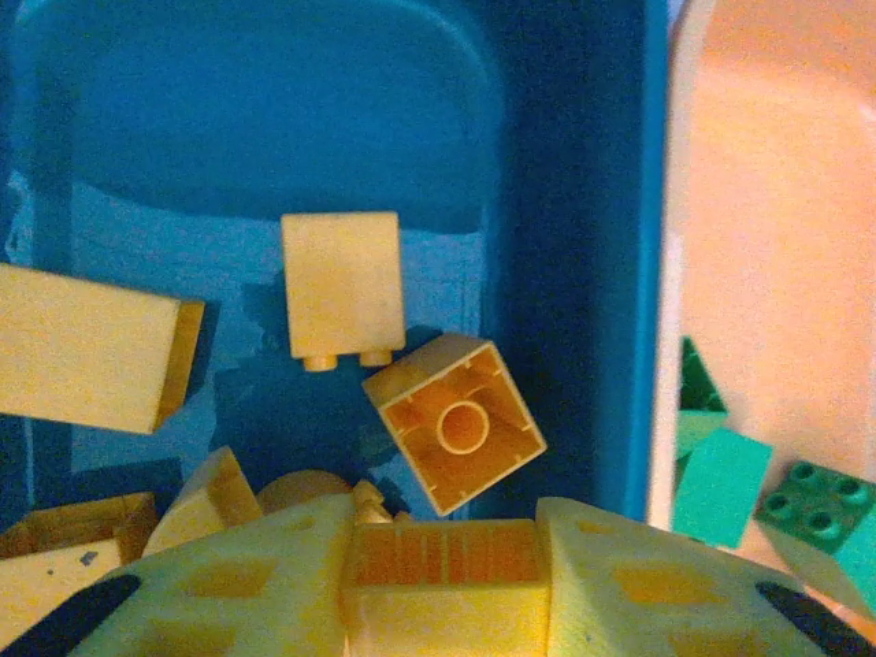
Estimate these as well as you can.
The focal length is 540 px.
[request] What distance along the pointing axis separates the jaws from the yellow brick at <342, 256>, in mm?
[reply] 70 millimetres
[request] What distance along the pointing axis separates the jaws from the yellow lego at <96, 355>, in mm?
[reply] 33 millimetres
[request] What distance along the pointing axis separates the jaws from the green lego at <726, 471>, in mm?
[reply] 72 millimetres
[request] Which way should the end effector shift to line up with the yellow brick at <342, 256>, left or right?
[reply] left
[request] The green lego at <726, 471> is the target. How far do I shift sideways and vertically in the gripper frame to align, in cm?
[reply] right by 9.5 centimetres / down by 5.2 centimetres
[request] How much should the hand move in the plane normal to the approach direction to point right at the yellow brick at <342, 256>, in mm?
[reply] left by 28 millimetres / up by 24 millimetres
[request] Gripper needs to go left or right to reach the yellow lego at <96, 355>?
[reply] left
